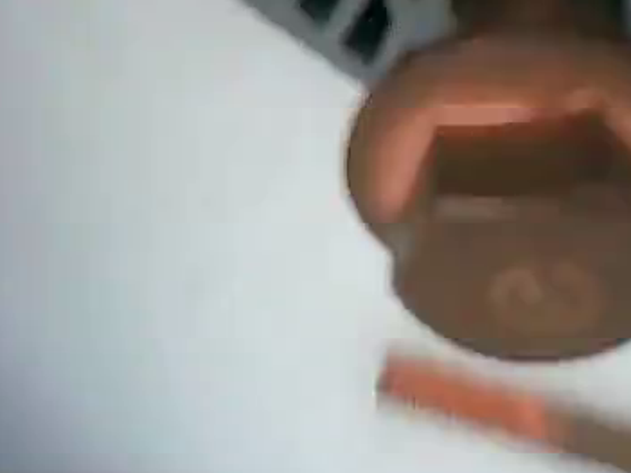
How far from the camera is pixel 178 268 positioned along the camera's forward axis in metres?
0.275

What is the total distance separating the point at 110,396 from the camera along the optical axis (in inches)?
10.35

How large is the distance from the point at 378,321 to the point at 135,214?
0.091 m

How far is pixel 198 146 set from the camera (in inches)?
11.29

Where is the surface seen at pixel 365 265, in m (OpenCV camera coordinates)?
(0.017, 0.010, 0.274)

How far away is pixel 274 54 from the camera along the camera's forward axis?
0.966ft

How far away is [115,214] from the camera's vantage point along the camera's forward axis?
11.05 inches

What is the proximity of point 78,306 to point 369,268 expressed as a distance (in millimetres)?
98

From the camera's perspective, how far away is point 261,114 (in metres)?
0.289

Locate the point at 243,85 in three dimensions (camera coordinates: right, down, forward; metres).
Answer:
(-0.026, -0.053, 0.292)

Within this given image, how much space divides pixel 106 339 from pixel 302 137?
96 millimetres

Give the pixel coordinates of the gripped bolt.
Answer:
(540,209)

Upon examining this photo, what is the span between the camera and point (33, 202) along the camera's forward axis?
0.926 feet

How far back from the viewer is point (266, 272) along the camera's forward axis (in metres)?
0.274

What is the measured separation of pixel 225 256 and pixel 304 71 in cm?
7.2
